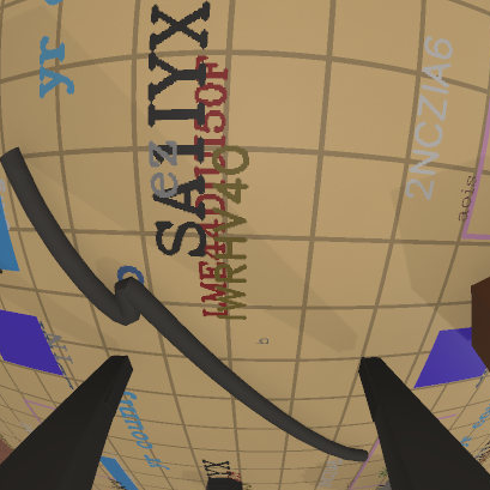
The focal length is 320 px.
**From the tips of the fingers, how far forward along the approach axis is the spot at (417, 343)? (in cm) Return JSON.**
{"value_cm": 0.5}

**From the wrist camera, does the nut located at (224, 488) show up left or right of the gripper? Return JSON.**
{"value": "left"}

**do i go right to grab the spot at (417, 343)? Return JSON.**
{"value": true}

